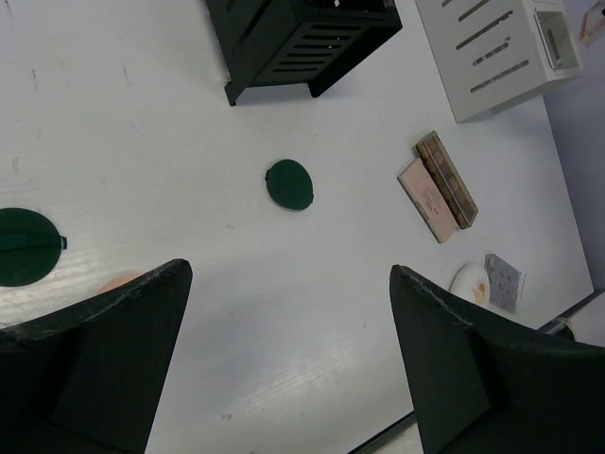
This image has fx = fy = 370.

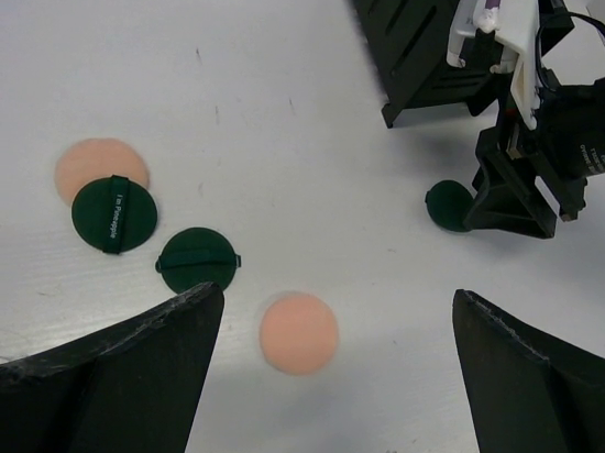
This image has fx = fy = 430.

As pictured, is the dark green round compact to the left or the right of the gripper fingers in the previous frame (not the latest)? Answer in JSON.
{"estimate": "left"}
